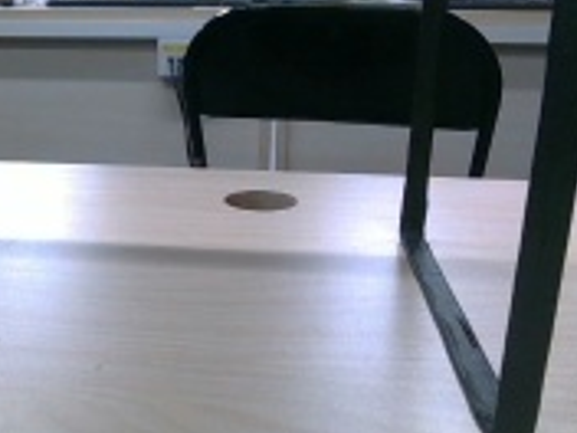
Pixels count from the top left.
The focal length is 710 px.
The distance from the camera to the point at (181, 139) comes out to 1.6 m.
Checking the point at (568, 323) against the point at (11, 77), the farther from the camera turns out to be the point at (11, 77).
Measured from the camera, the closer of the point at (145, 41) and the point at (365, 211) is the point at (365, 211).
